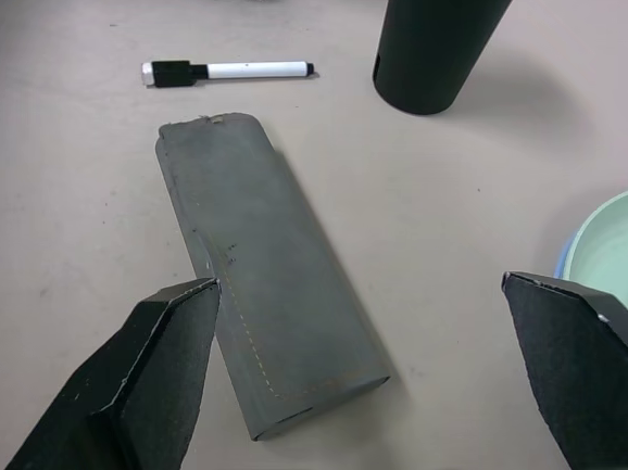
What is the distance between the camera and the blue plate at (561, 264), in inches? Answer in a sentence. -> The distance between the lens and the blue plate at (561, 264) is 8.8 inches.
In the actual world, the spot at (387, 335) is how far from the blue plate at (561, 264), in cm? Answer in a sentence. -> distance from the spot at (387, 335) to the blue plate at (561, 264) is roughly 10.3 centimetres
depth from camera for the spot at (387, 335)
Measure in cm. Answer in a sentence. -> Relative to the camera, the spot at (387, 335) sits at a depth of 20.3 centimetres.
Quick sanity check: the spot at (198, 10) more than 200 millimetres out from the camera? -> yep
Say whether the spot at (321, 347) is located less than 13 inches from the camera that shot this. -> yep
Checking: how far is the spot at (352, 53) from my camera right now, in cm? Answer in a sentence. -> The distance between the lens and the spot at (352, 53) is 32.3 centimetres.
